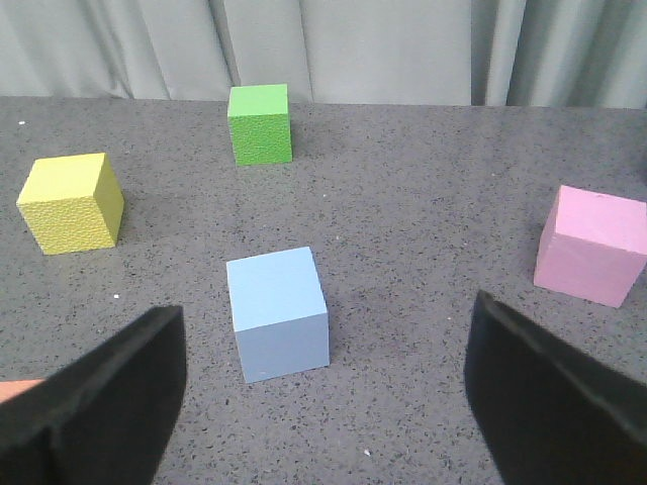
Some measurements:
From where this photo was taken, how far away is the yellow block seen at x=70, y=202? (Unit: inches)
16.0 inches
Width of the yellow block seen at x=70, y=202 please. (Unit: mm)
91 millimeters
